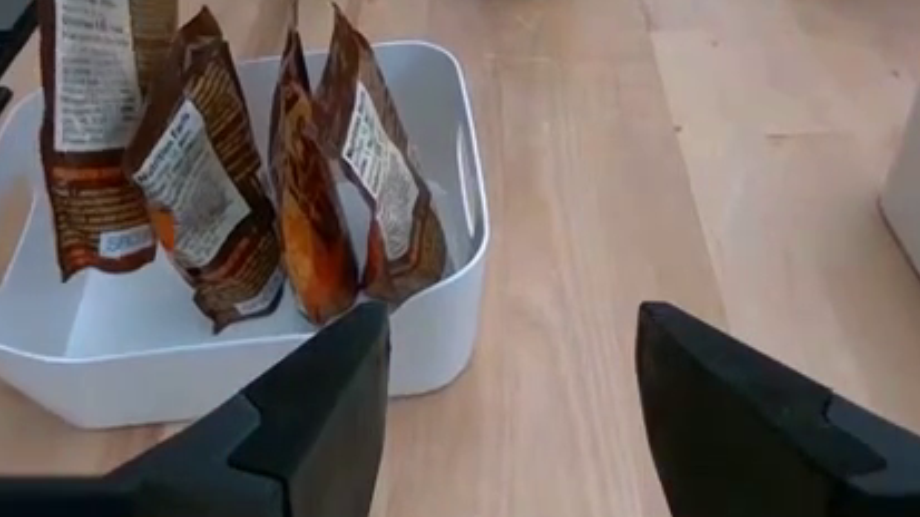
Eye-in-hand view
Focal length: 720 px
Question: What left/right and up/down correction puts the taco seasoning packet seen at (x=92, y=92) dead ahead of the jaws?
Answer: Move 5.0 inches to the left and 0.3 inches up to align with the taco seasoning packet seen at (x=92, y=92).

